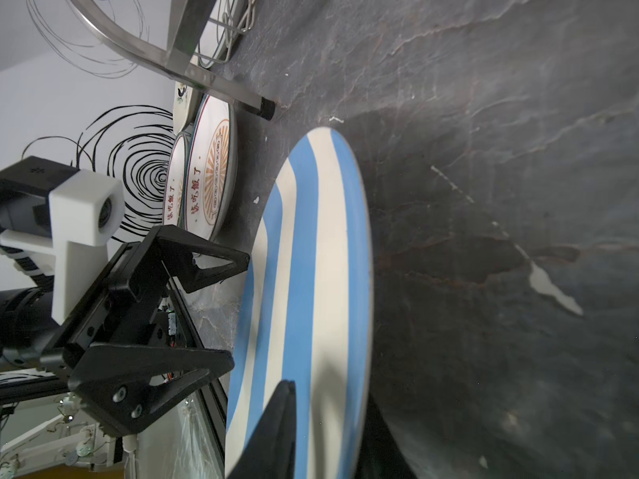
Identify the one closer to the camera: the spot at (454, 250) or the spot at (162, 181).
the spot at (454, 250)

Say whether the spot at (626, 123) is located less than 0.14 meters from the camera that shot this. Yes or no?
yes

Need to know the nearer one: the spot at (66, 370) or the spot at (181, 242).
the spot at (66, 370)

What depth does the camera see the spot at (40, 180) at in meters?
roughly 0.134 meters

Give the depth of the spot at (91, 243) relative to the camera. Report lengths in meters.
roughly 0.147 meters

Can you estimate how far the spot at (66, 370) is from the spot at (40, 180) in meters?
roughly 0.099 meters

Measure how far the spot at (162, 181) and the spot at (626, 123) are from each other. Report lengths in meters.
roughly 0.773 meters

